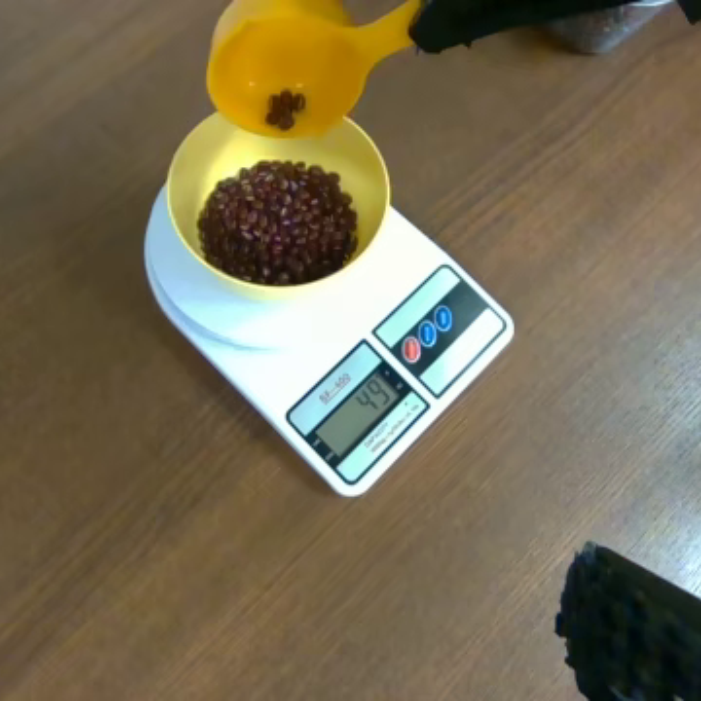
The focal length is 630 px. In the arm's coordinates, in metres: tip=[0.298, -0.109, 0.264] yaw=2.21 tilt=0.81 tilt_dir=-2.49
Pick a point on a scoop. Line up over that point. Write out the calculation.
Scoop: pixel (291, 47)
Going straight down, the gripper lands at: (286, 583)
Error right in the image ≈ 0.003 m
Error up in the image ≈ 0.196 m
Image right, in the arm's axes = (cos(yaw), sin(yaw)) = (cos(2.21), sin(2.21)) = (-0.597, 0.803)
Image up, in the arm's axes = (-sin(yaw), cos(yaw)) = (-0.803, -0.597)
Move = error right × image right + error up × image up = 0.003 × (-0.597, 0.803) + 0.196 × (-0.803, -0.597) = (-0.159, -0.115) m
Goal = tip + move = (0.298, -0.109) + (-0.159, -0.115) = (0.139, -0.224) m
Distance to move = √((-0.159)² + (-0.115)²) = 0.196 m
Lined up already (within 0.02 m)? 0.196 ≥ 0.02, so no
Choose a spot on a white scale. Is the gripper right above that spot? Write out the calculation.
White scale: pixel (355, 359)
Going straight down, the gripper lands at: (286, 583)
Error right in the image ≈ 0.040 m
Error up in the image ≈ 0.125 m
Image right, in the arm's axes = (cos(yaw), sin(yaw)) = (cos(2.21), sin(2.21)) = (-0.597, 0.803)
Image up, in the arm's axes = (-sin(yaw), cos(yaw)) = (-0.803, -0.597)
Move = error right × image right + error up × image up = 0.040 × (-0.597, 0.803) + 0.125 × (-0.803, -0.597) = (-0.124, -0.043) m
Goal = tip + move = (0.298, -0.109) + (-0.124, -0.043) = (0.174, -0.152) m
Distance to move = √((-0.124)² + (-0.043)²) = 0.131 m
Lined up (within 0.02 m)? 0.131 ≥ 0.02, so no
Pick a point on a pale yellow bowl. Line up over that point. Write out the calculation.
Pale yellow bowl: pixel (222, 148)
Going straight down, the gripper lands at: (286, 583)
Error right in the image ≈ -0.038 m
Error up in the image ≈ 0.240 m
Image right, in the arm's axes = (cos(yaw), sin(yaw)) = (cos(2.21), sin(2.21)) = (-0.597, 0.803)
Image up, in the arm's axes = (-sin(yaw), cos(yaw)) = (-0.803, -0.597)
Move = error right × image right + error up × image up = -0.038 × (-0.597, 0.803) + 0.240 × (-0.803, -0.597) = (-0.170, -0.174) m
Goal = tip + move = (0.298, -0.109) + (-0.170, -0.174) = (0.128, -0.283) m
Distance to move = √((-0.170)² + (-0.174)²) = 0.243 m
Lined up already (within 0.02 m)? 0.243 ≥ 0.02, so no
